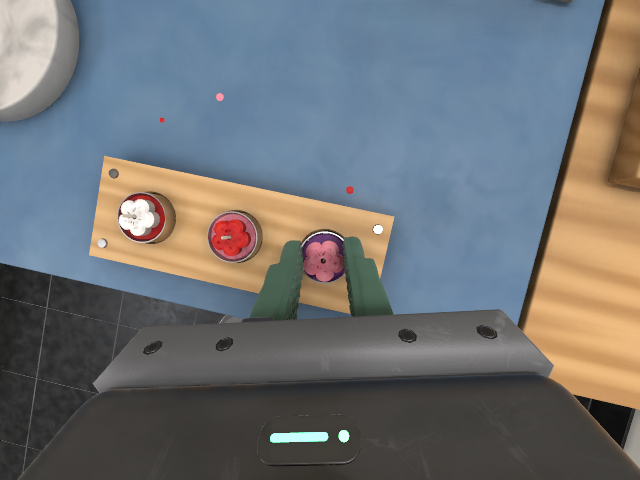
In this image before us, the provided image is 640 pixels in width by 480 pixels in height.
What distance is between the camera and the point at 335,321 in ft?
0.243

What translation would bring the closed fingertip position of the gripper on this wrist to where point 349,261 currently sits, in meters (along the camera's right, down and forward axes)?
(0.014, 0.003, -0.033)

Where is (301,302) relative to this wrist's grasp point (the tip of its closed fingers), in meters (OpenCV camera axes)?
(-0.016, 0.041, 0.030)

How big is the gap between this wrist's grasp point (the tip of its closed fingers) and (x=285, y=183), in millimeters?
74

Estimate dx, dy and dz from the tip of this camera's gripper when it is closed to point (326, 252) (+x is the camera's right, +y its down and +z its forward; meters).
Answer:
(0.002, 0.000, -0.003)

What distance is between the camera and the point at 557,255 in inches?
7.76

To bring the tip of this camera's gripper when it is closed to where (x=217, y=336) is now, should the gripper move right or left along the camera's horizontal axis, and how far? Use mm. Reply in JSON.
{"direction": "left", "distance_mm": 32}

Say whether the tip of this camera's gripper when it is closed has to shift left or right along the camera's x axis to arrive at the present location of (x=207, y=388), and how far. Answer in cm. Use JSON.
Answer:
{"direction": "left", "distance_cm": 2.8}

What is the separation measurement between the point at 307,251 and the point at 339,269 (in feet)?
0.078

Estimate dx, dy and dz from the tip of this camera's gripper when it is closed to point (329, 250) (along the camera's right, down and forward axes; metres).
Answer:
(0.004, -0.001, -0.003)

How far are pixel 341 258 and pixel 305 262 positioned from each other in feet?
0.077

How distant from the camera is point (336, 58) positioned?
0.647ft

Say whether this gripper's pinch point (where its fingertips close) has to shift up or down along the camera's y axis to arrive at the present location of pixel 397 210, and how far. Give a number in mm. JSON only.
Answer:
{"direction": "up", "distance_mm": 32}

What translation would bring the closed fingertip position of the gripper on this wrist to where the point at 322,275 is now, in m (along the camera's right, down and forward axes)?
(0.000, 0.015, -0.002)

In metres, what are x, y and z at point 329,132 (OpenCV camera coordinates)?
(0.008, -0.086, 0.201)

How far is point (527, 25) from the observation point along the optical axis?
189 millimetres

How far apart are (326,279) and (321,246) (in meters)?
0.022

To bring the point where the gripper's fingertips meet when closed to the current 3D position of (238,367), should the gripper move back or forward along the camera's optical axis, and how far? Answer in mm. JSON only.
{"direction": "back", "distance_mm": 101}

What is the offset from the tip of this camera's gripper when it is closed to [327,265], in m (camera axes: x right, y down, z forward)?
(0.003, 0.009, -0.003)

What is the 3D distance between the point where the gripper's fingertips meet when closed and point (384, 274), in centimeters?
6.8
